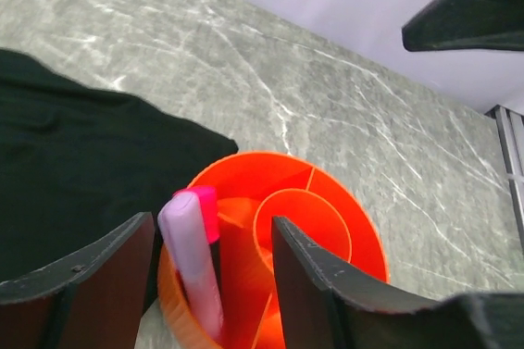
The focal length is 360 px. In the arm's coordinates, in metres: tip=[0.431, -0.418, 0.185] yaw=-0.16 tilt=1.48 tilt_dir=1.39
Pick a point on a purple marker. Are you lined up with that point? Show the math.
Purple marker: pixel (194, 266)
Where the gripper would land if it went straight down: (189, 269)
Offset right in the image ~ 0.003 m
Offset up in the image ~ 0.002 m
Image right, in the arm's axes = (cos(yaw), sin(yaw)) = (cos(-0.16), sin(-0.16)) = (0.987, -0.159)
Image up, in the arm's axes = (-sin(yaw), cos(yaw)) = (0.159, 0.987)
Move = offset right * image right + offset up * image up = 0.003 * (0.987, -0.159) + 0.002 * (0.159, 0.987) = (0.003, 0.001) m
Target = tip + move = (0.431, -0.418) + (0.003, 0.001) = (0.434, -0.417) m
Distance to move = sqrt(0.003**2 + 0.001**2) = 0.003 m
Lined up (within 0.02 m)? 0.003 < 0.02, so yes
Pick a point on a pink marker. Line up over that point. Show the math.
Pink marker: pixel (205, 210)
Where the gripper would land if it went straight down: (189, 269)
Offset right in the image ~ 0.006 m
Offset up in the image ~ 0.034 m
Image right, in the arm's axes = (cos(yaw), sin(yaw)) = (cos(-0.16), sin(-0.16)) = (0.987, -0.159)
Image up, in the arm's axes = (-sin(yaw), cos(yaw)) = (0.159, 0.987)
Move = offset right * image right + offset up * image up = 0.006 * (0.987, -0.159) + 0.034 * (0.159, 0.987) = (0.011, 0.033) m
Target = tip + move = (0.431, -0.418) + (0.011, 0.033) = (0.442, -0.385) m
Distance to move = sqrt(0.011**2 + 0.033**2) = 0.035 m
Lined up before moving (within 0.02 m)? 0.035 >= 0.02, so no
